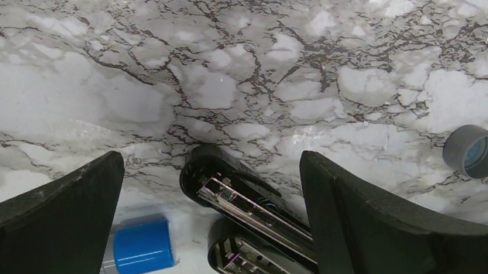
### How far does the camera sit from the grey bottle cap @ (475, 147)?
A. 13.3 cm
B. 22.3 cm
B

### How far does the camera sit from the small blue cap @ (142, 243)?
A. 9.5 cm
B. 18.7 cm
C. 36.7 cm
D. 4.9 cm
B

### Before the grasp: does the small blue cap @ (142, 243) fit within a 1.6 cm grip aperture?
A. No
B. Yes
A

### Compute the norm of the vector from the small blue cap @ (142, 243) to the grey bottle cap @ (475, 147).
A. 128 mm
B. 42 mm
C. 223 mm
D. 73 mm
C

